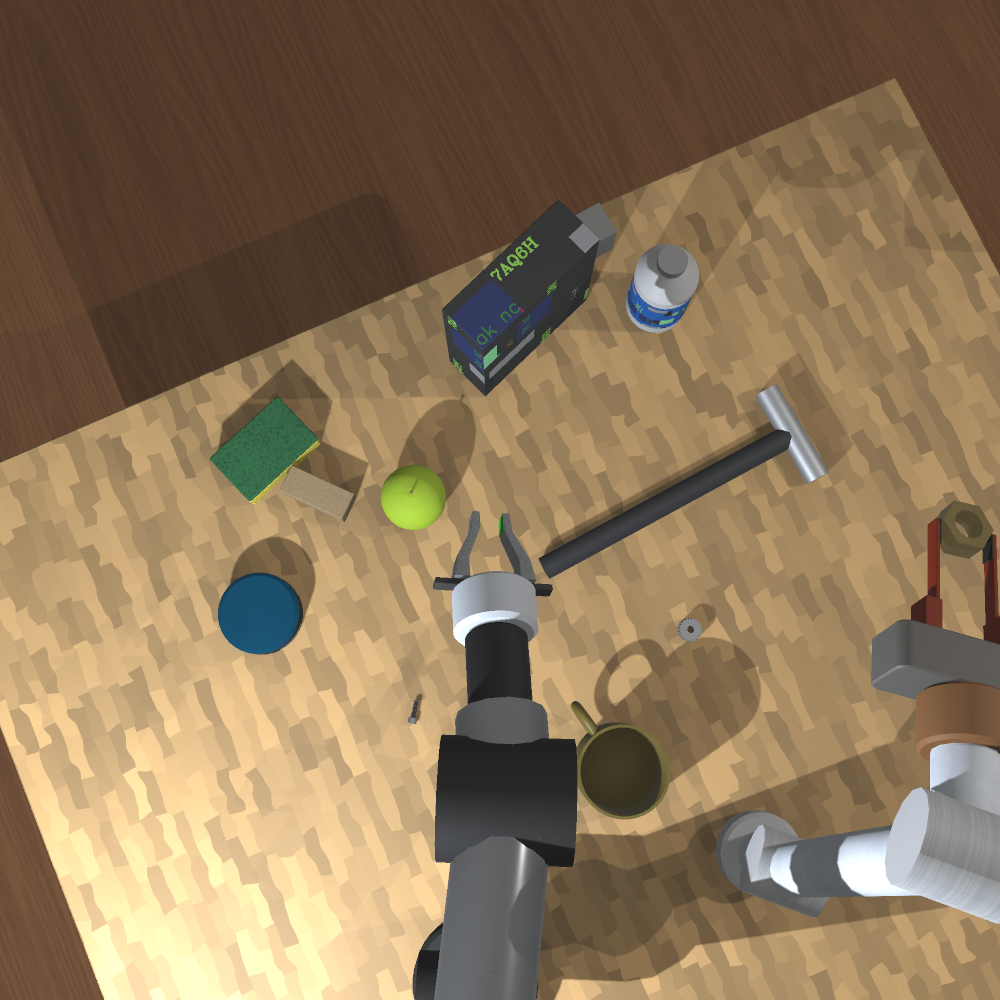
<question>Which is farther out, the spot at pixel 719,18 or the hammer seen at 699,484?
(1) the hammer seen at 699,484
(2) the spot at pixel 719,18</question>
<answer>(2) the spot at pixel 719,18</answer>
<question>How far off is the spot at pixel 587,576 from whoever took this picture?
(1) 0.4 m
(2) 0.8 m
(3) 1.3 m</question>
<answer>(3) 1.3 m</answer>
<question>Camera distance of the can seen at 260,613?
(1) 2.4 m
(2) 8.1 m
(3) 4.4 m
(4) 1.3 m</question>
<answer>(4) 1.3 m</answer>
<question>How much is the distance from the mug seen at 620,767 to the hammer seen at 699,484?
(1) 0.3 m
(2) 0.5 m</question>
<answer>(1) 0.3 m</answer>
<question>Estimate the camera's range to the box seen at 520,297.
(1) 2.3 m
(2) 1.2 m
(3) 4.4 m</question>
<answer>(2) 1.2 m</answer>
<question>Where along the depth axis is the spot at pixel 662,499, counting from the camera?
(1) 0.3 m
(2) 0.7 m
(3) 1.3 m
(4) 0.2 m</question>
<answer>(3) 1.3 m</answer>
